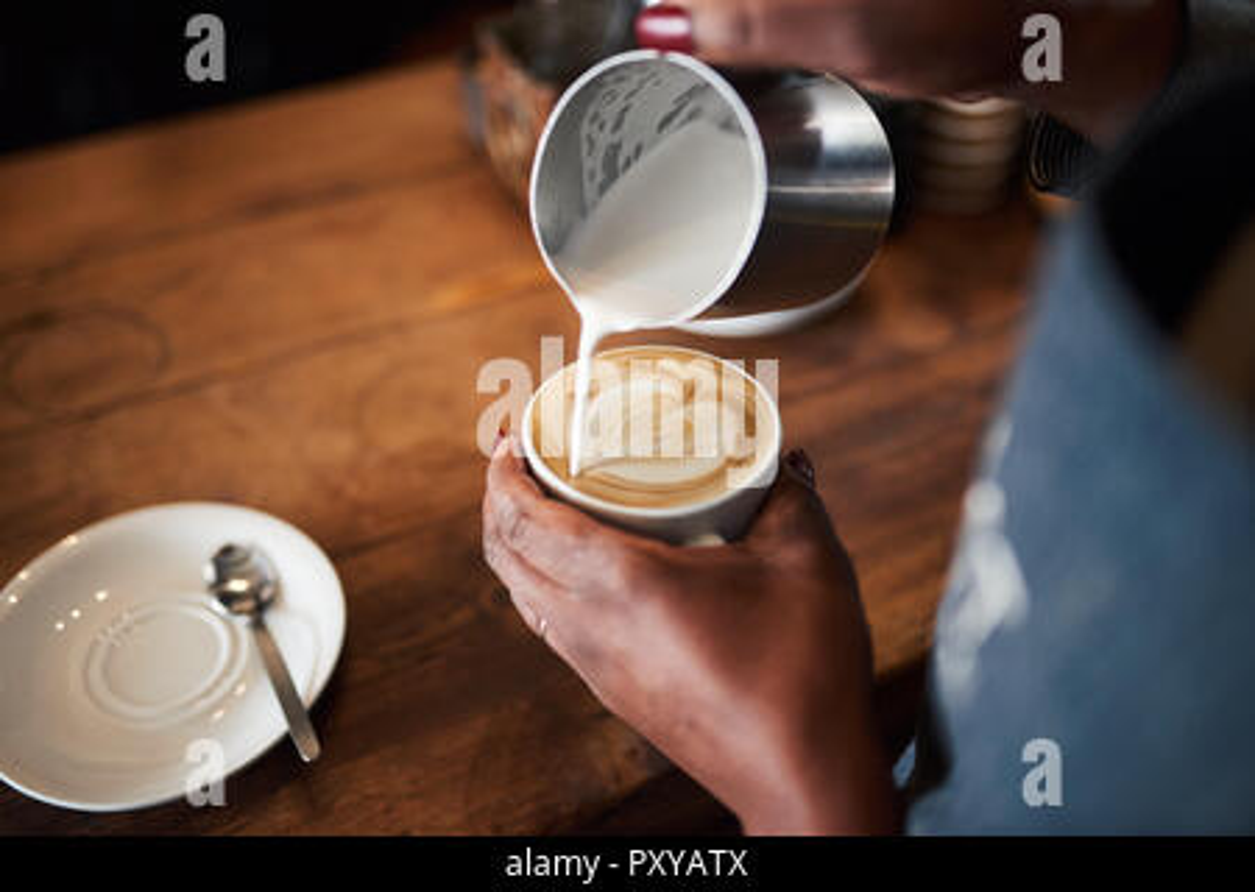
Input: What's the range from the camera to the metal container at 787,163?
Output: 0.457 meters
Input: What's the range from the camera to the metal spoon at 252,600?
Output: 0.541 meters
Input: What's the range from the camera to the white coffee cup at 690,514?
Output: 0.457 meters
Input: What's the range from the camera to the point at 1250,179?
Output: 0.315 meters
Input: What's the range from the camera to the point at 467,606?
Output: 0.563 meters
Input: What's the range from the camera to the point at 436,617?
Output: 0.558 meters
